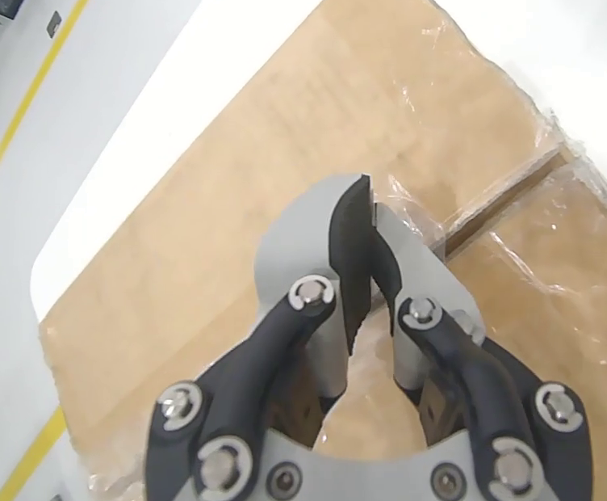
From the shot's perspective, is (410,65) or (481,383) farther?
(410,65)

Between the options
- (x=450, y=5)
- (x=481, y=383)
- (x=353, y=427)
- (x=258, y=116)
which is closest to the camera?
(x=481, y=383)

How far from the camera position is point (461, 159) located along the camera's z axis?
0.409 ft

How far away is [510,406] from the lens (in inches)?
2.55

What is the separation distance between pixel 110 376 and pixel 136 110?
38.9 cm

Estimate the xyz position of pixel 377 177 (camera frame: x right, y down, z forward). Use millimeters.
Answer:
(28, -28, 145)

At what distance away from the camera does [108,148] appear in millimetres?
547

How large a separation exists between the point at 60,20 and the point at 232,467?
98.40 inches

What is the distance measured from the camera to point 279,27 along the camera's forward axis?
388mm

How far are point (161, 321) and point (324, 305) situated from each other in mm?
154

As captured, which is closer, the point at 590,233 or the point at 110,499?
the point at 590,233

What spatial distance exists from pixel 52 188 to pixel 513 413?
7.035ft

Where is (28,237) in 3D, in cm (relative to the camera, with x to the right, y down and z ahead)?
(-126.1, -6.1, 195.1)

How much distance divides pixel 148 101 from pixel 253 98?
38.1cm

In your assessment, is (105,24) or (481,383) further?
(105,24)

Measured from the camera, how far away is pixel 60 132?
184.9 centimetres

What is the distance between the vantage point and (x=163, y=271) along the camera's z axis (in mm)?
217

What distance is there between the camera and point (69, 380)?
0.873ft

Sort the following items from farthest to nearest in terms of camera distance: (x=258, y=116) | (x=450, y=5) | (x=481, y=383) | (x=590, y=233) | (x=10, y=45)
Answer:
(x=10, y=45), (x=450, y=5), (x=258, y=116), (x=590, y=233), (x=481, y=383)

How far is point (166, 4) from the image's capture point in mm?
1483

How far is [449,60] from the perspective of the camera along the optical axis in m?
0.129

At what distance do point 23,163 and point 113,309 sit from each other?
7.307ft

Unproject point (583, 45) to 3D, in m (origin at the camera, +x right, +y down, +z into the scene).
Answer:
(0.199, -0.146, 0.231)
